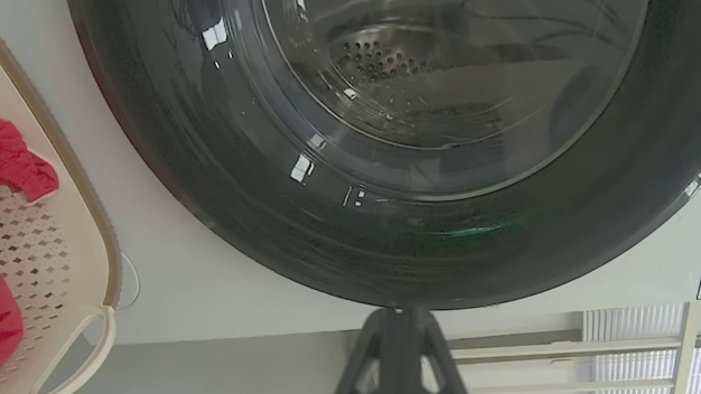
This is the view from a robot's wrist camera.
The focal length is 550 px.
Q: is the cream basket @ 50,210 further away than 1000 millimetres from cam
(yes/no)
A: No.
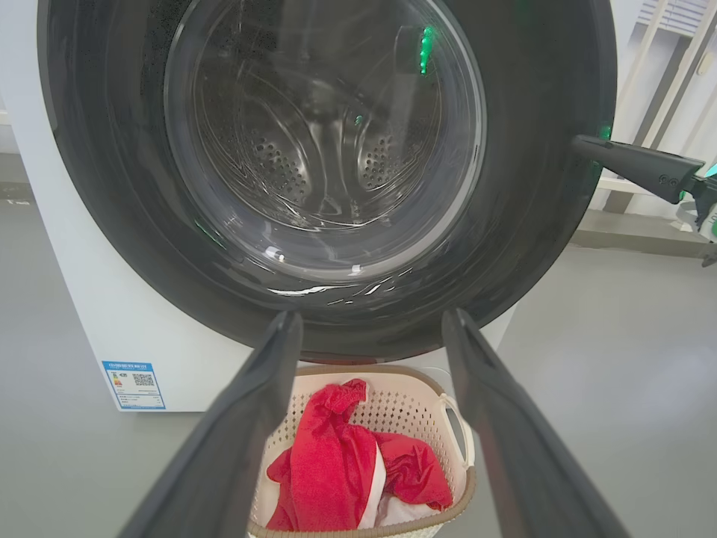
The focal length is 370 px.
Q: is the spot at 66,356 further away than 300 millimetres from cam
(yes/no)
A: Yes.
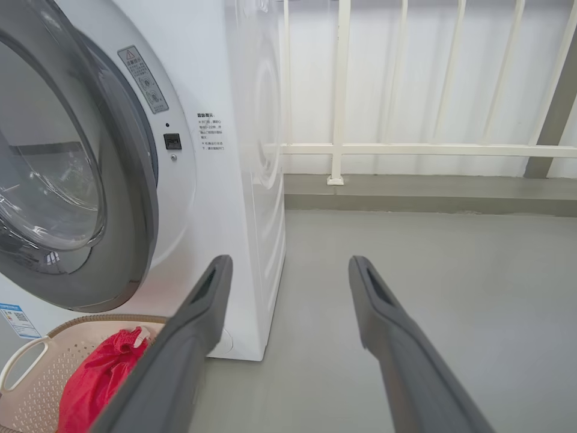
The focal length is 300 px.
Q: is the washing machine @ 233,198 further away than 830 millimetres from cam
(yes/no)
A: No.
